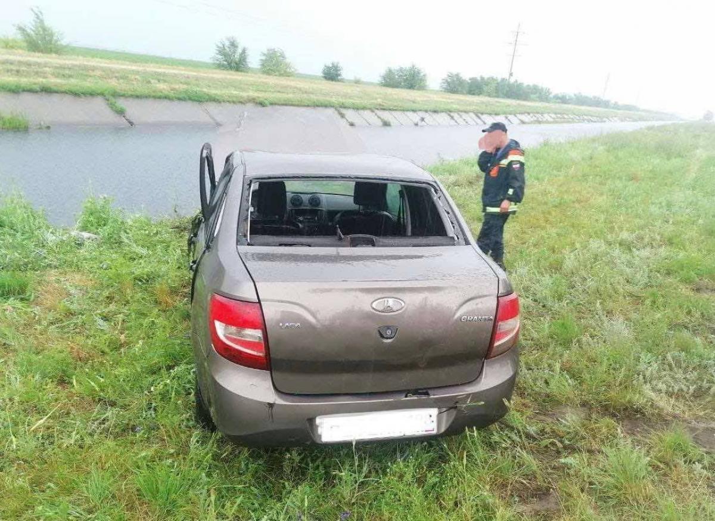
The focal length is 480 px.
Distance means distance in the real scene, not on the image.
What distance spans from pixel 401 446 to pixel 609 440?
116 centimetres

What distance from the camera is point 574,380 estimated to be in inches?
127

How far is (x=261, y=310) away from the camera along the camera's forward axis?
187 centimetres

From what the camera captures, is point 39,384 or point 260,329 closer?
point 260,329

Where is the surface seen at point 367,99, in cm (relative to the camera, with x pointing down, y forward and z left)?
(-1219, 3662, -79)

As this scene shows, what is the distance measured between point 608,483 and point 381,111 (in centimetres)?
3116

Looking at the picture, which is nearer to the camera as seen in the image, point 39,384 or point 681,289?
point 39,384

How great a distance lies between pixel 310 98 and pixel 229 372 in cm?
3186

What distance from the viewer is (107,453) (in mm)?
2297

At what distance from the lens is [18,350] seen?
126 inches

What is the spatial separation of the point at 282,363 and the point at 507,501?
125 centimetres

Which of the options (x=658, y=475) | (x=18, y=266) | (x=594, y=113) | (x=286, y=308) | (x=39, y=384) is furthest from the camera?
(x=594, y=113)

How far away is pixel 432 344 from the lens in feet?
6.61

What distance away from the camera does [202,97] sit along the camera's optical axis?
24656 millimetres

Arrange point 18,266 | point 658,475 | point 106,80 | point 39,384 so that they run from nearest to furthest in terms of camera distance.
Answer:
point 658,475, point 39,384, point 18,266, point 106,80

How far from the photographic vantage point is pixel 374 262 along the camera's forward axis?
2.16m

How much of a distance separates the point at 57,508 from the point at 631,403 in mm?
3076

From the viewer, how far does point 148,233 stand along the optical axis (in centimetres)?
617

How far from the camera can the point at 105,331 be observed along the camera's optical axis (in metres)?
3.59

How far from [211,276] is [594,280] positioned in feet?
13.3

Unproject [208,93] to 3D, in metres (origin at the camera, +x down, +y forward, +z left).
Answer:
(-8.84, 25.53, 7.87)

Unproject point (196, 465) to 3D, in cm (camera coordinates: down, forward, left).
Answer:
(97, 229, 77)
